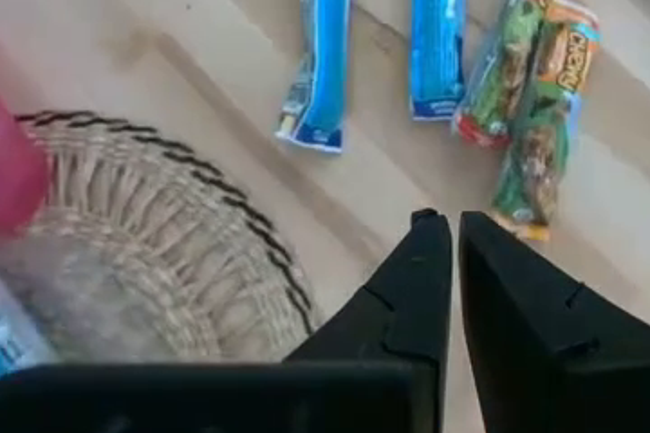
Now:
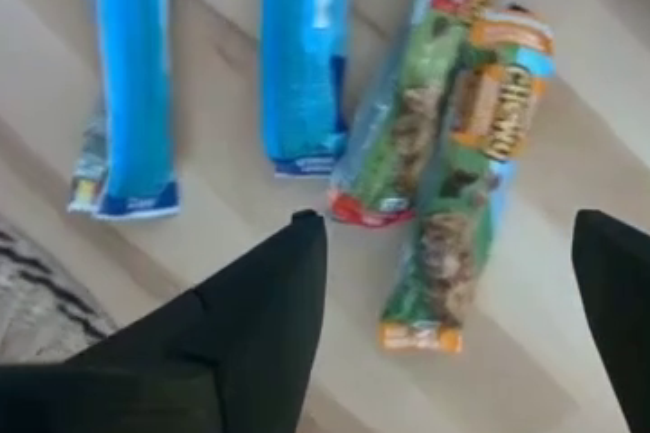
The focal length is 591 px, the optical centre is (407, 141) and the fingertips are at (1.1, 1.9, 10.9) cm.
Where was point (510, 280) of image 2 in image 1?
[582, 195]
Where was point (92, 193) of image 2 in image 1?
[292, 125]
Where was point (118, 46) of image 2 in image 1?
[322, 29]
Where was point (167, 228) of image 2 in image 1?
[332, 165]
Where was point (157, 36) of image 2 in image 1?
[342, 29]
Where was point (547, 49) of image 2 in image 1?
[596, 28]
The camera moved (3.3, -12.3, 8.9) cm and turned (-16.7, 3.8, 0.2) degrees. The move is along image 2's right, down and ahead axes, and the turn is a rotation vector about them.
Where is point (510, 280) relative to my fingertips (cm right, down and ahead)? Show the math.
In image 1: (582, 195)
Lens distortion: small
Corrected for the turn = (582, 195) rotated by (16.7, -3.8, -0.2) degrees = (542, 21)
Parallax in y = 21 − 280 = -259 px
Pixels from centre = 21 − 141 = -120 px
Depth = (focal length × move down − pixels from centre × move ahead) ÷ parallax = (591 × (-12.3) − (-120) × 8.9) ÷ (-259) = (-7269.3 − (-1068)) ÷ (-259) = -6201.3 ÷ (-259) = 23.9 cm
Right of the camera = (x − centre x) × depth ÷ focal length = (510 − 407) × 23.9 ÷ 591 = 4.2 cm
Down from the camera = (y − centre y) × depth ÷ focal length = (280 − 141) × 23.9 ÷ 591 = 5.6 cm
Offset = (right, down, depth) − fingertips = (4.2, 5.6, 23.9) − (1.1, 1.9, 10.9) = (3.1, 3.7, 13.0) cm
Between the fingers? no
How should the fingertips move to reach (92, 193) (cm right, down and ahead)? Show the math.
In image 1: (292, 125)
Lens distortion: small
Corrected for the turn = (292, 125) rotated by (16.7, -3.8, -0.2) degrees = (243, -55)
Parallax in y = -55 − 193 = -248 px
Pixels from centre = -55 − 141 = -196 px
Depth = (focal length × move down − pixels from centre × move ahead) ÷ parallax = (591 × (-12.3) − (-196) × 8.9) ÷ (-248) = (-7269.3 − (-1744.4)) ÷ (-248) = -5524.9 ÷ (-248) = 22.3 cm
Right of the camera = (x − centre x) × depth ÷ focal length = (92 − 407) × 22.3 ÷ 591 = -11.9 cm
Down from the camera = (y − centre y) × depth ÷ focal length = (193 − 141) × 22.3 ÷ 591 = 2.0 cm
Offset = (right, down, depth) − fingertips = (-11.9, 2.0, 22.3) − (1.1, 1.9, 10.9) = (-13.0, 0.1, 11.4) cm
Between the fingers? no
